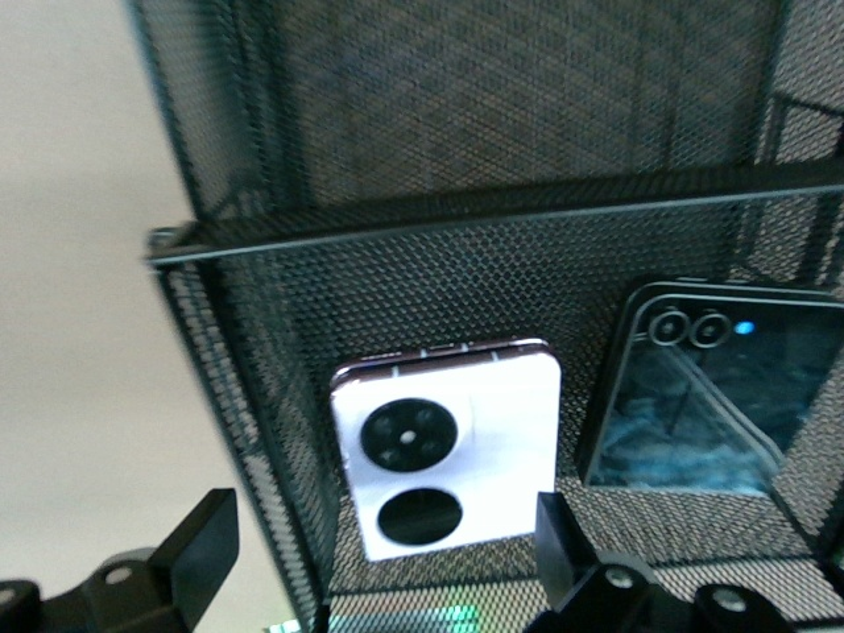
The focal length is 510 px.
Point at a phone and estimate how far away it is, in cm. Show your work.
Position in the image: (446, 427)
Opposite edges: (343, 463), (556, 428)
Apparent span = sqrt((556 - 343)^2 + (463 - 428)^2) = 216 px
True span ≈ 7.5 cm
Depth = focal length * true span / apparent span = 510 * 7.5 / 216 = 17.7 cm
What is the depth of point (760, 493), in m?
0.213
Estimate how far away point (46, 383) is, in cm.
33.3
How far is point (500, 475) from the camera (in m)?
0.185
